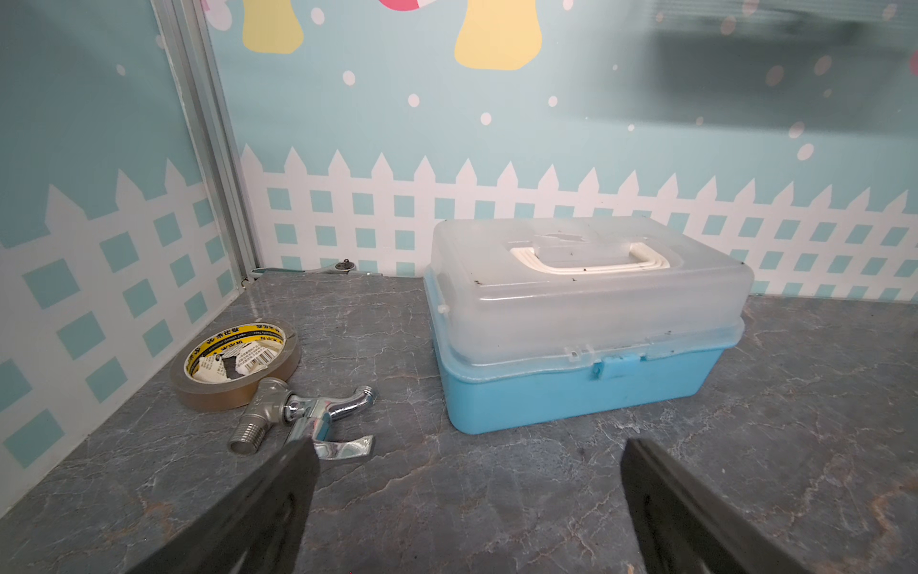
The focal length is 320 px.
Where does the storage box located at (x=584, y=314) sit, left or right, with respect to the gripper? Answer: right
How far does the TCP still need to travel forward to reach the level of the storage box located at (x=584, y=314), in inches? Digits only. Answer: 5.2
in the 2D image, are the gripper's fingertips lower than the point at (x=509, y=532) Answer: no
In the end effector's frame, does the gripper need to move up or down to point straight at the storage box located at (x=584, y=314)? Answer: down
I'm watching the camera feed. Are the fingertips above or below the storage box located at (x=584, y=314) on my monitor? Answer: below
